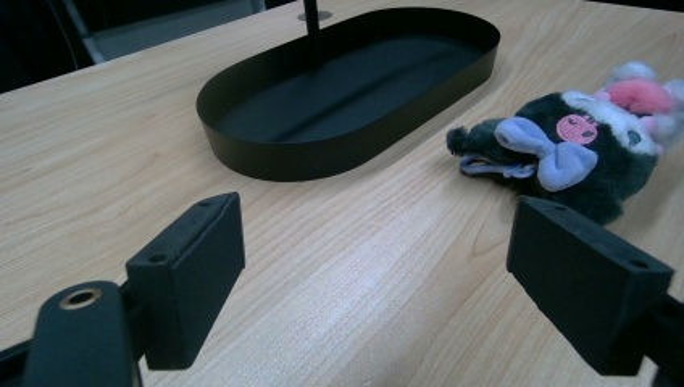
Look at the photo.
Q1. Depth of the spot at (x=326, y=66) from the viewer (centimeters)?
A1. 35.3 cm

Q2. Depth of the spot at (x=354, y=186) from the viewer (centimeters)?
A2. 22.5 cm

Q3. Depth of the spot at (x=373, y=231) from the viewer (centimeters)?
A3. 19.6 cm

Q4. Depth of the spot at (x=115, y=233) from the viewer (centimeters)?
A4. 20.7 cm

